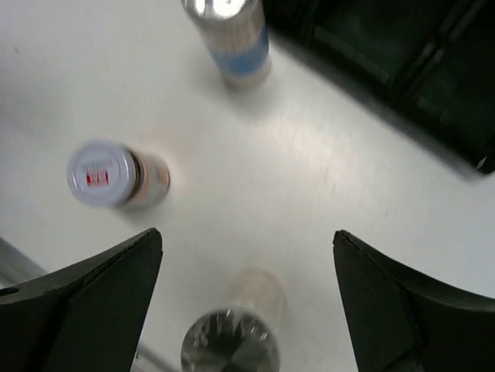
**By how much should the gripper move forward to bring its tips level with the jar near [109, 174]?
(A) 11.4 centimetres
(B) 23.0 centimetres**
A

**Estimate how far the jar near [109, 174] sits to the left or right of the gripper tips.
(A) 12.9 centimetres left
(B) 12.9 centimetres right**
A

